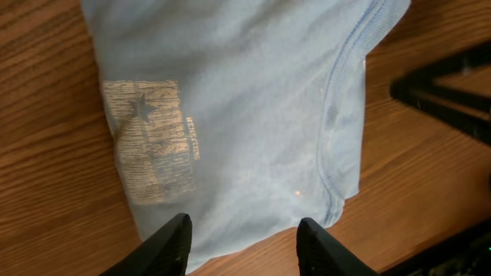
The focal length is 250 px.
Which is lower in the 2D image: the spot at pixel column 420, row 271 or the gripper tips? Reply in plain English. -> In the 2D image, the spot at pixel column 420, row 271 appears lower than the gripper tips.
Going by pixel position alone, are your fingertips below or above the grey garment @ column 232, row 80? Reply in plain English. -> The fingertips appear below the grey garment @ column 232, row 80 in the image.
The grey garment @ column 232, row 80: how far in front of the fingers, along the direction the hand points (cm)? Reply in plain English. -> Only counting the approach direction, the grey garment @ column 232, row 80 is forward of the fingertip plane by 10.4 centimetres.
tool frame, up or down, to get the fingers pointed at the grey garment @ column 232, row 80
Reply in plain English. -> For pointing at the grey garment @ column 232, row 80, the required vertical shift in the end effector's frame is up.
